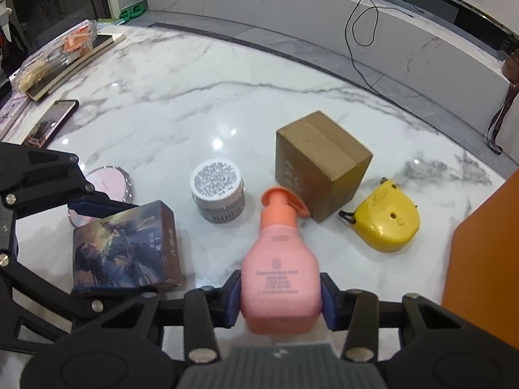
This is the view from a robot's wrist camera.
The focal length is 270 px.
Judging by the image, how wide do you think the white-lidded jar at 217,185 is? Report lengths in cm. 3.8 cm
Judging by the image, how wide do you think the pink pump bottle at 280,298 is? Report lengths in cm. 3.8 cm
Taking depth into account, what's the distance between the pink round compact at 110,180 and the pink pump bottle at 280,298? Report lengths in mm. 197 mm
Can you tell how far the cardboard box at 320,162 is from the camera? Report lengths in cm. 17.2 cm
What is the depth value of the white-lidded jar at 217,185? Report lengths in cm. 18.9 cm
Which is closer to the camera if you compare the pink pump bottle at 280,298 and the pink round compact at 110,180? The pink pump bottle
